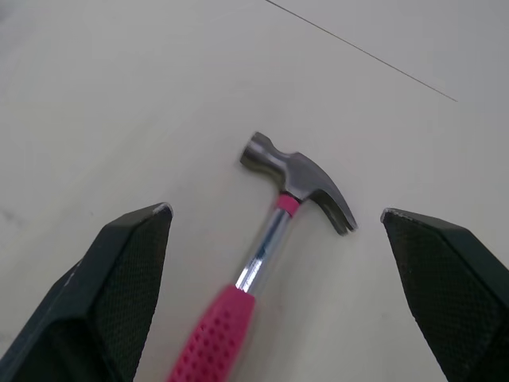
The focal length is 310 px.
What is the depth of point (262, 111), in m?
0.18
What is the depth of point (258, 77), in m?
0.19
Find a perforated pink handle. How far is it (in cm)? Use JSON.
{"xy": [207, 357], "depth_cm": 12.2}
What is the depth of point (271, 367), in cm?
12.9
